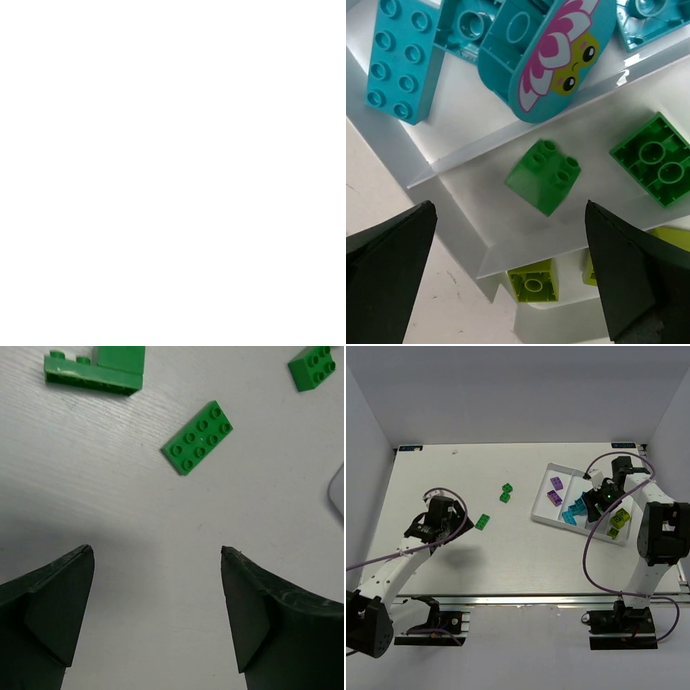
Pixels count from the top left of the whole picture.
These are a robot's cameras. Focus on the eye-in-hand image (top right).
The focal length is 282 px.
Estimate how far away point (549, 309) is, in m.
0.24
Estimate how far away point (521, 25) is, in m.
0.12
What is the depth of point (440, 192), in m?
0.20
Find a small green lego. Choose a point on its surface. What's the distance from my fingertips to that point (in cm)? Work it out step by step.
Where the fingertips would meet: at (510, 207), depth ≈ 14.9 cm
Small green lego: at (543, 175), depth ≈ 14.8 cm
Ahead = object depth - fingertip depth = 14.8 - 14.9 = -0.1 cm
Right of the fingertips ≈ 1.8 cm
Down from the fingertips ≈ -1.7 cm
Straight-line distance = √(ahead² + right² + down²) = √((-0.1)² + 1.8² + (-1.7)²) = 2.5 cm
